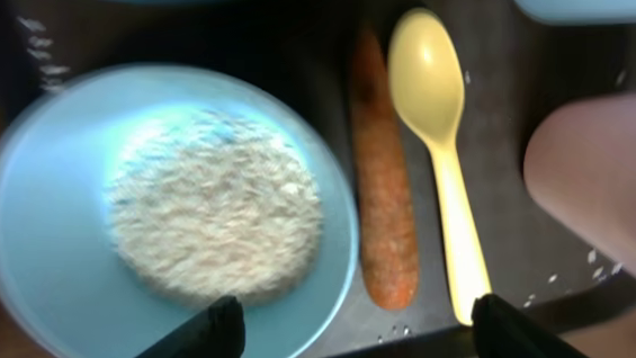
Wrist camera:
Moving the pale yellow spoon located at x=426, y=75 horizontally to reach the light-blue bowl located at x=78, y=301: right or left? Answer: Left
In the image, to move the light-blue bowl located at x=78, y=301 to the pale yellow spoon located at x=426, y=75, is the direction down or up? Answer: Up
Hey, if I nudge the gripper 190 millimetres forward, are the fingertips going to end up short of the pale yellow spoon located at x=426, y=75? Answer: No
Would the fingertips undershoot the level of the light-blue bowl located at x=78, y=301 were the gripper moved 80 millimetres forward along its axis? Answer: No
